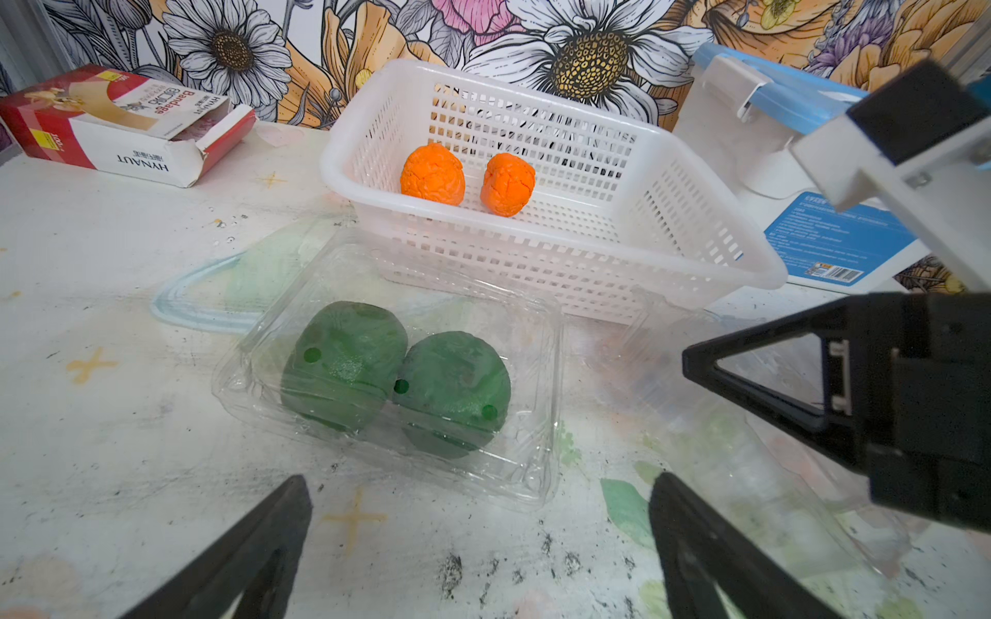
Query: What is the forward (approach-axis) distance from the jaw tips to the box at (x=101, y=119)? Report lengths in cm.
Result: 27.6
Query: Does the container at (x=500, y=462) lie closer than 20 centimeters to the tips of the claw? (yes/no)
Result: Yes.
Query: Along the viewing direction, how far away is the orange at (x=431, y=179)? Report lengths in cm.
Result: 33.8
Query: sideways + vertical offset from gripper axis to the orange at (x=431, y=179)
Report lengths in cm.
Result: left 5.1 / up 3.3
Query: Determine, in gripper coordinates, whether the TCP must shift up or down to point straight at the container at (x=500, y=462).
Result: down
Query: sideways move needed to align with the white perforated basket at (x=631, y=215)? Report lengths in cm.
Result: right 18.6
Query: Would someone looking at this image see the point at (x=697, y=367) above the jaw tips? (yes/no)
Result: Yes.
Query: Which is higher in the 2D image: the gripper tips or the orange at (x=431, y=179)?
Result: The orange at (x=431, y=179).
